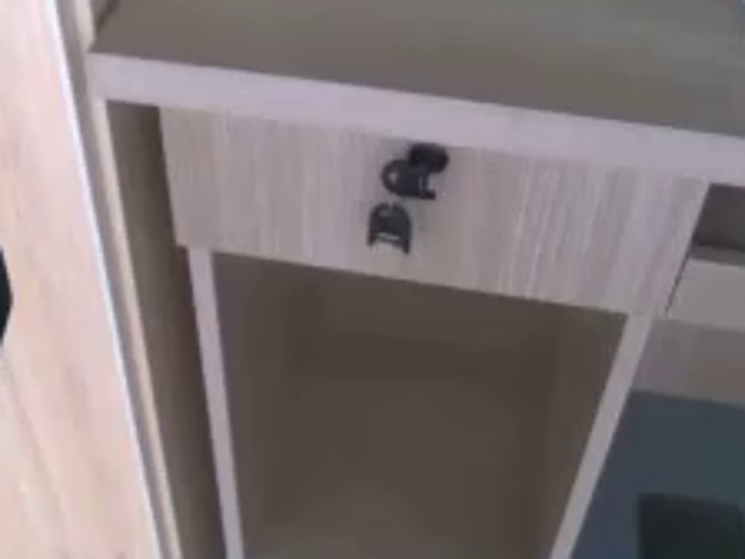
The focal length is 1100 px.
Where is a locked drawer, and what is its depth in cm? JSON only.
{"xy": [307, 194], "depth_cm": 58.1}
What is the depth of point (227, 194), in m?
0.593
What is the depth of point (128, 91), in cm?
53.8
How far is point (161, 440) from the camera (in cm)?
77.9
